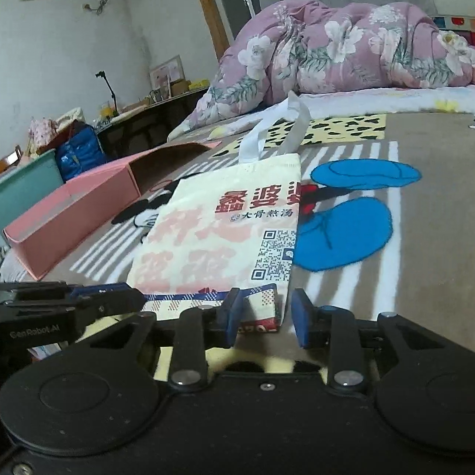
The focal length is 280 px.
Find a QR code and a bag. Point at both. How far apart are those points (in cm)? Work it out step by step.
QR code: at (276, 252), depth ≈ 19.3 cm
Bag: at (81, 154), depth ≈ 119.8 cm
Gap in the image plane ≈ 111.1 cm
Depth gap = 119.8 - 19.3 = 100.5 cm
Total distance = √(gap in the image plane² + depth gap²) = √(111.1² + 100.5²) = 149.8 cm
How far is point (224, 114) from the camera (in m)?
1.057
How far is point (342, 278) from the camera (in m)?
0.160
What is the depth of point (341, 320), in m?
0.089
